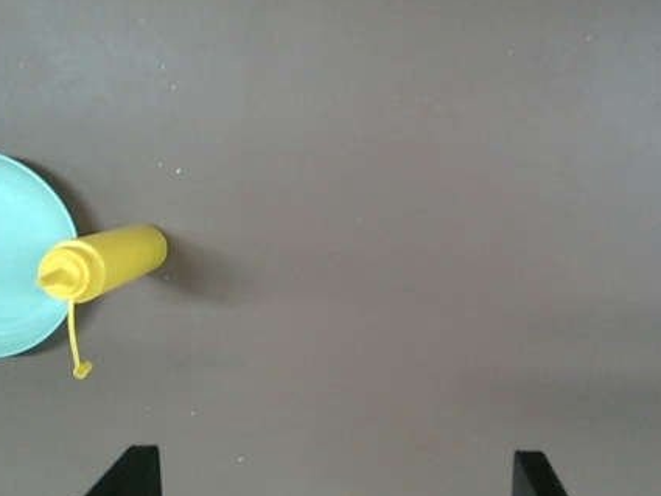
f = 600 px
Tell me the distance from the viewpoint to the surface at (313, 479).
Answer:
The camera sees the surface at (313, 479) at a depth of 61.6 centimeters.
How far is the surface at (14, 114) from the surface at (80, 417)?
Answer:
Measured point to point, the surface at (14, 114) and the surface at (80, 417) are 30.4 centimeters apart.
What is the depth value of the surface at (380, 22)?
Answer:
The depth at the surface at (380, 22) is 54.3 centimeters.
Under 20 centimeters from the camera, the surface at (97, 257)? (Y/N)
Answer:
N
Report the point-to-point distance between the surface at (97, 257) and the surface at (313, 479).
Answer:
The surface at (313, 479) lies at a distance from the surface at (97, 257) of about 31.7 centimeters.
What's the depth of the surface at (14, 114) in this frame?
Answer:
From the viewpoint of this photo, the surface at (14, 114) is 58.9 centimeters away.
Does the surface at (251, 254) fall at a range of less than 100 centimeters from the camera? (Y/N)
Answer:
Y
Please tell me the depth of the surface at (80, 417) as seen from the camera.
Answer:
The z-distance from the camera to the surface at (80, 417) is 63.0 centimeters.
